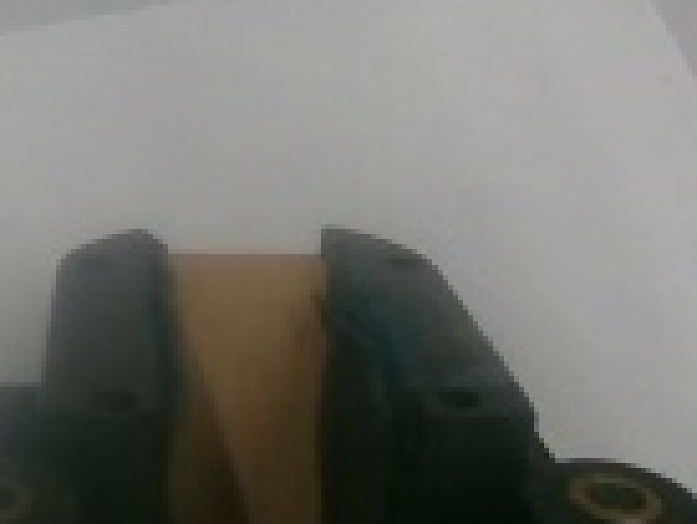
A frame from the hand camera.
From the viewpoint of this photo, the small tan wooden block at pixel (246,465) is 3.7 inches away.
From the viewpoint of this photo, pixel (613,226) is 5.4 inches away.
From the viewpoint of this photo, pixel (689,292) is 5.3 inches away.
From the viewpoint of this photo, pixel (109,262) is 3.9 inches away.
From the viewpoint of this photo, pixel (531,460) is 3.2 inches away.
